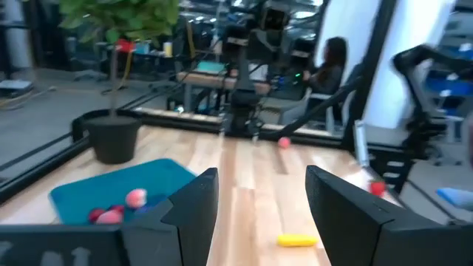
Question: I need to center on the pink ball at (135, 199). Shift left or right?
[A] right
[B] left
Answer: [B]

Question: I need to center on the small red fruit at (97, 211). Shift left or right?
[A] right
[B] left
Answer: [B]

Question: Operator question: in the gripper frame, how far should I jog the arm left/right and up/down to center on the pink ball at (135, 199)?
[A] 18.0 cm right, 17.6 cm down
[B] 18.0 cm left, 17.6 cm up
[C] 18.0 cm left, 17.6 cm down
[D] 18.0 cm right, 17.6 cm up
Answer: [C]

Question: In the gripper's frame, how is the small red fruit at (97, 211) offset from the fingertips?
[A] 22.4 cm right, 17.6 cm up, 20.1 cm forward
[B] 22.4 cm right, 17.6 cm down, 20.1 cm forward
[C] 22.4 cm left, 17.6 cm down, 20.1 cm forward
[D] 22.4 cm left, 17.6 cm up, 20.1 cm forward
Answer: [C]

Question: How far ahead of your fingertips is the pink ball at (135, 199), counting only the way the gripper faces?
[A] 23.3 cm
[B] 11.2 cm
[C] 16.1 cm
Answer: [A]

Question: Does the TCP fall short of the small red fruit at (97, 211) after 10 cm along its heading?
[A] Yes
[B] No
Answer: [A]

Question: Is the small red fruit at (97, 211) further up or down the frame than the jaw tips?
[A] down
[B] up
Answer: [A]

